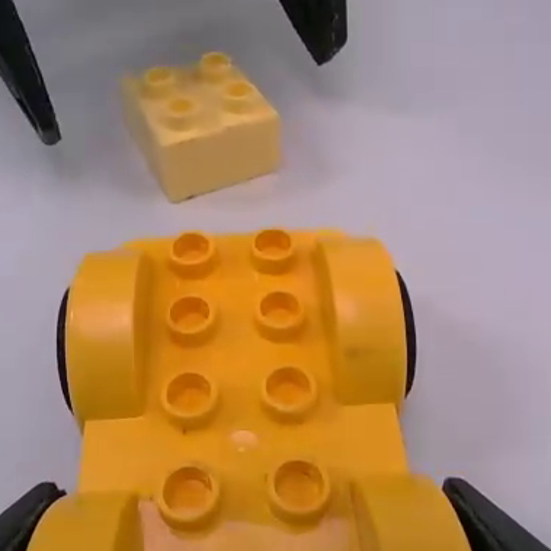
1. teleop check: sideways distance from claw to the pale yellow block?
left by 1.2 centimeters
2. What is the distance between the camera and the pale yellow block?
14.4 centimeters
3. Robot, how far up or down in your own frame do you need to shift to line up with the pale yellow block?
up by 4.7 centimeters
